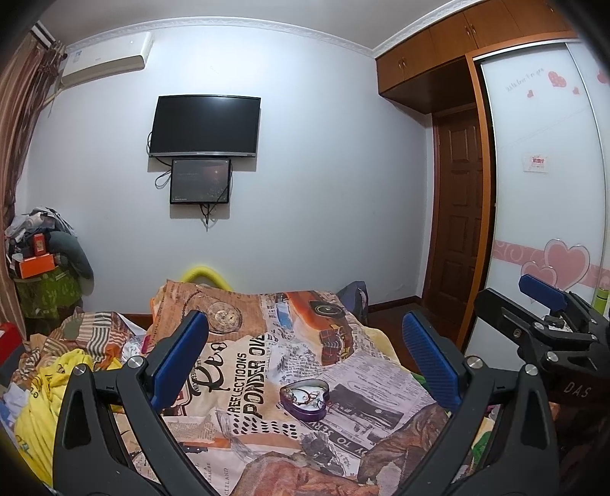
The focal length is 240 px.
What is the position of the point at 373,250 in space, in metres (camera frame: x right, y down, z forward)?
(0.586, 0.044, 1.985)

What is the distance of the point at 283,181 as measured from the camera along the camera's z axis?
62.90 inches

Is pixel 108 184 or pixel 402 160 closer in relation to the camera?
pixel 108 184

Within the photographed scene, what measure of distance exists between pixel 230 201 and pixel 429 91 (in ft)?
6.07

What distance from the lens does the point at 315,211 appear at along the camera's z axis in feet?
5.66

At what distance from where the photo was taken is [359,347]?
62.8cm

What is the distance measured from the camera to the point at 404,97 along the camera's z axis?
66.51 inches

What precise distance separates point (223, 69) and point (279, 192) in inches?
41.66

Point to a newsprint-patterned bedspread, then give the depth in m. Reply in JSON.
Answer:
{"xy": [244, 382], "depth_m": 0.437}

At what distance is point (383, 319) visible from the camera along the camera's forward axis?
1989mm

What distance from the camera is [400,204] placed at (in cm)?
202.0

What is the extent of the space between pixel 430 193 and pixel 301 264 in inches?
58.87

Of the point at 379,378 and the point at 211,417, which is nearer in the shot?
the point at 211,417

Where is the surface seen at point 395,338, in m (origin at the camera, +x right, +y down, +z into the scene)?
(0.719, 0.743, 1.669)

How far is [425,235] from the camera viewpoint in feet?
7.19

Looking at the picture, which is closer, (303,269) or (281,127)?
(281,127)

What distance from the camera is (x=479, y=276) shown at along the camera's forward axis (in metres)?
1.03

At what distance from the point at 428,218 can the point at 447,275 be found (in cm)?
60.2
